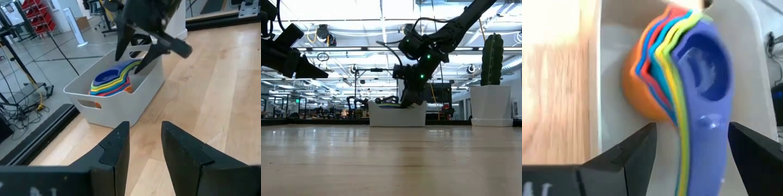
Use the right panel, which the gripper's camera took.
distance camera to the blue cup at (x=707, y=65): 115 mm
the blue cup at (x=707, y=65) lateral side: right
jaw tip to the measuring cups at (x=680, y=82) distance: 31 mm
